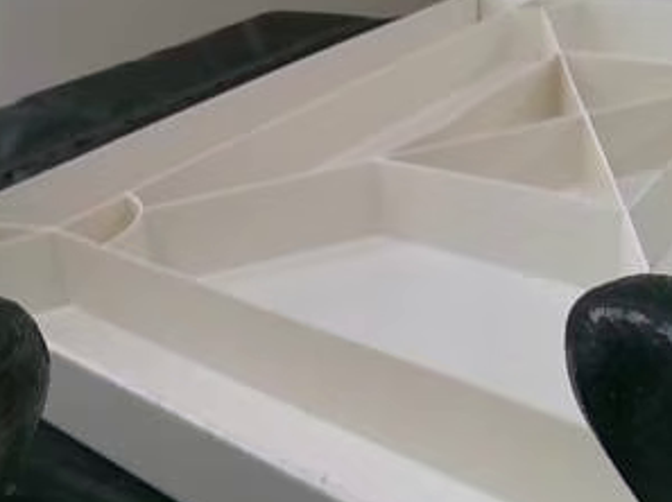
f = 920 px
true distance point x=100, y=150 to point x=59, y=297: 7 centimeters
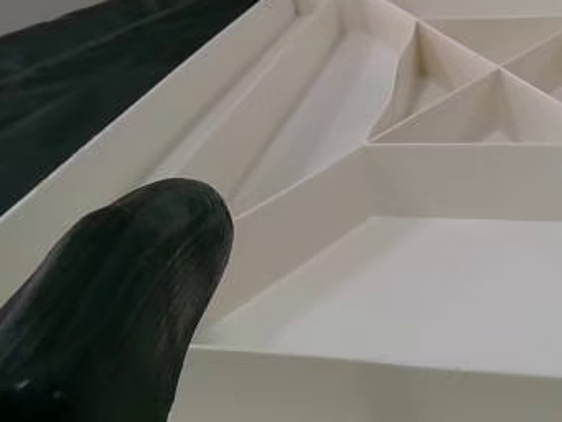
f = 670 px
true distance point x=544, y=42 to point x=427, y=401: 21 centimeters
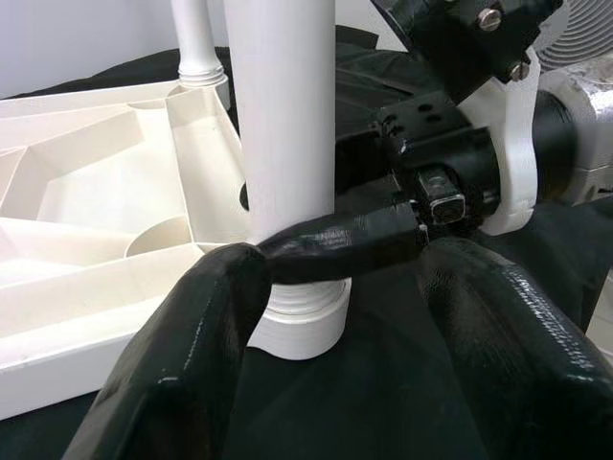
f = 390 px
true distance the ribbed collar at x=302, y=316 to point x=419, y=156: 8 centimeters
